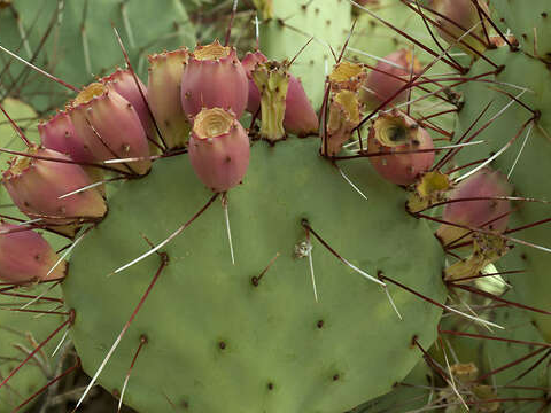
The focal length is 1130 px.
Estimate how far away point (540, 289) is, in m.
0.447
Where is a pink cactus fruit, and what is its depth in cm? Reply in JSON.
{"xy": [51, 186], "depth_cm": 41.0}
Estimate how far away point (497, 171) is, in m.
0.442
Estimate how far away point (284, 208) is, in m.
0.422
